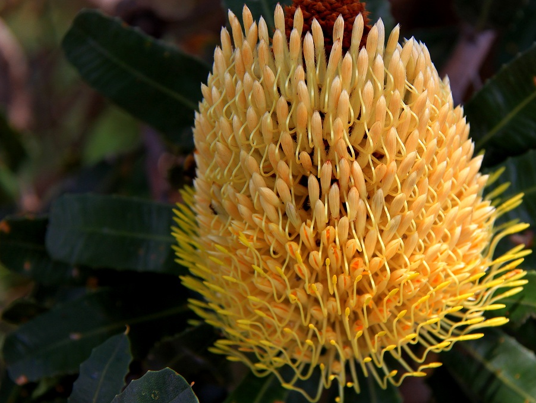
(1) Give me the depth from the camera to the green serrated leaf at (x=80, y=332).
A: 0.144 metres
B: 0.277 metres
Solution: B: 0.277 metres
